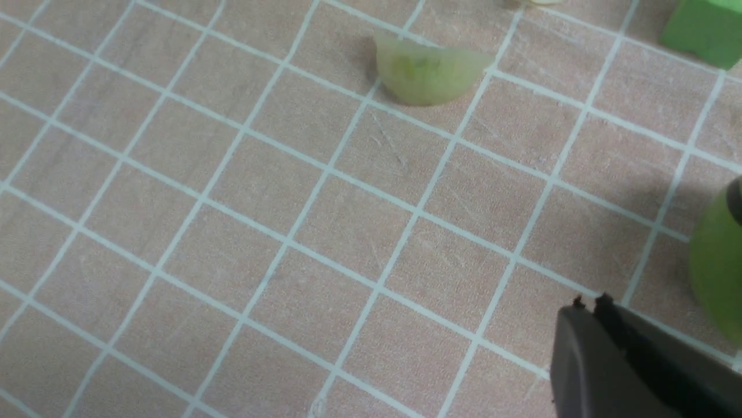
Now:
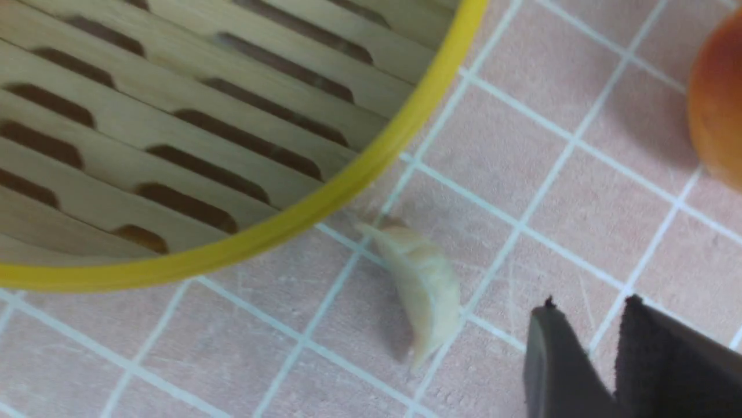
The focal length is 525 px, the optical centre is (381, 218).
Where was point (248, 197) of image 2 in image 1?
out of view
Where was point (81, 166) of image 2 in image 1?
out of view
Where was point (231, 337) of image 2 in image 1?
out of view
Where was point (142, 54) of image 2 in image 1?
out of view
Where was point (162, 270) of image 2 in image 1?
out of view
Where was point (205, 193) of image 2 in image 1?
out of view
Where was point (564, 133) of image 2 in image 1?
out of view
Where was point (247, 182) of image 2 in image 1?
out of view
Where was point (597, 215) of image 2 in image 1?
out of view
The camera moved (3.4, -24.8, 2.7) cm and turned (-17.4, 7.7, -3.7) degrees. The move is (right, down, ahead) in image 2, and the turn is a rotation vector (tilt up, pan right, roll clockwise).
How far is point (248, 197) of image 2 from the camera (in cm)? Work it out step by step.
In image 1: out of view, so can't triangulate
Estimated depth ≈ 17.5 cm
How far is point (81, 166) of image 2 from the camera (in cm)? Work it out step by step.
In image 1: out of view, so can't triangulate
Estimated depth ≈ 17.3 cm
